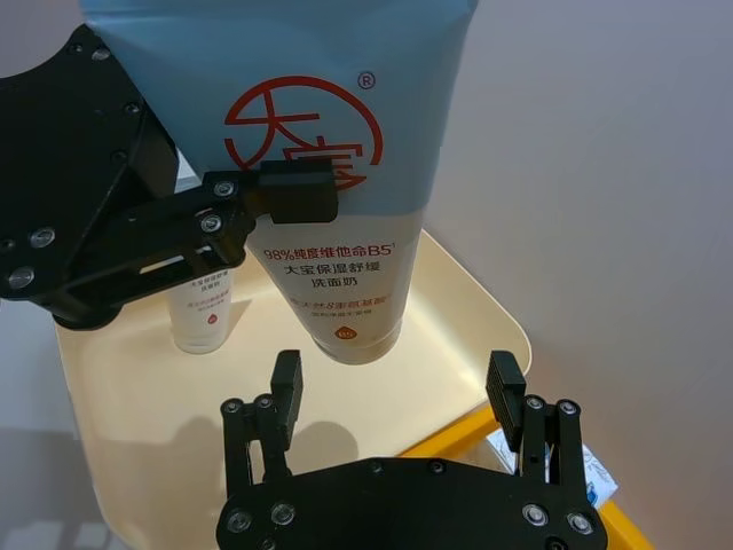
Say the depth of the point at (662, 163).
It's roughly 11.3 inches from the lens.
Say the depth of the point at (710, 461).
It's roughly 11.9 inches from the lens.
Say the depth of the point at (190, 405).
It's roughly 14.6 inches from the lens.
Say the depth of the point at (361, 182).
It's roughly 5.1 inches from the lens.
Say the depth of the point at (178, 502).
It's roughly 12.6 inches from the lens.
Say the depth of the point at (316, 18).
It's roughly 3.4 inches from the lens.
